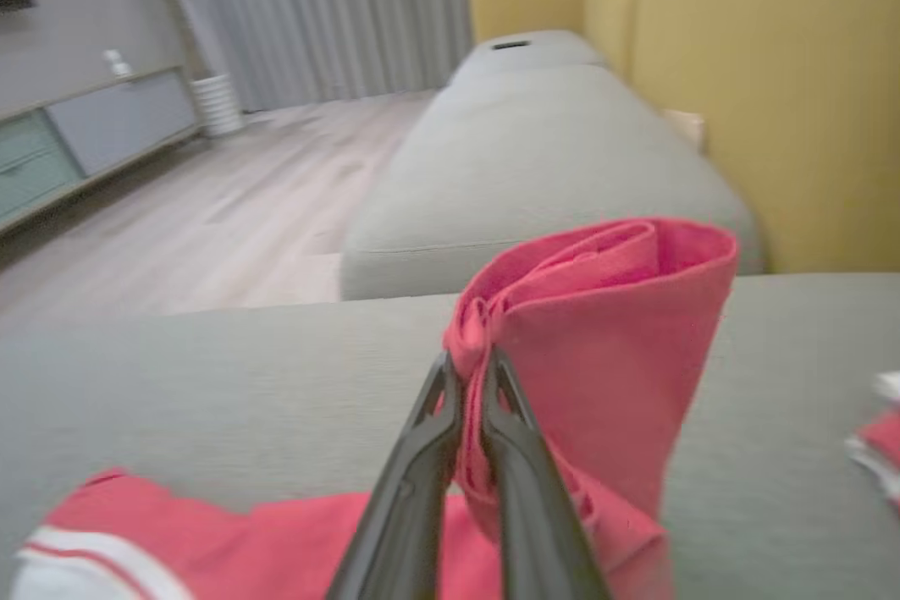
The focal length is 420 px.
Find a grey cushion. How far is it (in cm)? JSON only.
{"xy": [538, 154], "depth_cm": 63.4}
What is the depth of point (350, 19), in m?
3.111
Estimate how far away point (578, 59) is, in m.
1.388
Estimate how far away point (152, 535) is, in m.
0.185
